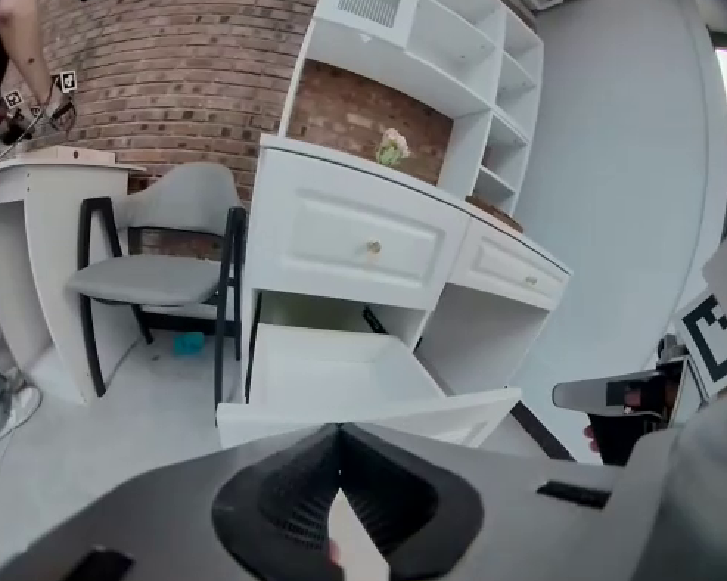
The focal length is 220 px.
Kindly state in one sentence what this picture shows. The picture shows a wide-angle view from a gripper facing a white cabinet unit with an open drawer in a room with a brick wall and a grey chair.
What is the distance between the camera and the open drawer at (x=332, y=370)? 47.6 centimeters
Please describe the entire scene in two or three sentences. A white desk and cabinet unit with upper shelves stands against a brick wall, with its lower drawer pulled out and a small bunch of flowers on its top surface. To the left are a grey chair with a dark frame and a white table, beside which part of a person is visible. Dark gripper fingers occupy the foreground, and another gripper-like device appears at the right near a black-and-white marker.
which is deeper point (x=183, y=226) or point (x=524, y=277) point (x=183, y=226)
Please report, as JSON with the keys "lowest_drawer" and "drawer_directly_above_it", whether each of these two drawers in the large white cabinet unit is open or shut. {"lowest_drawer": "open", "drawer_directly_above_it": "shut"}
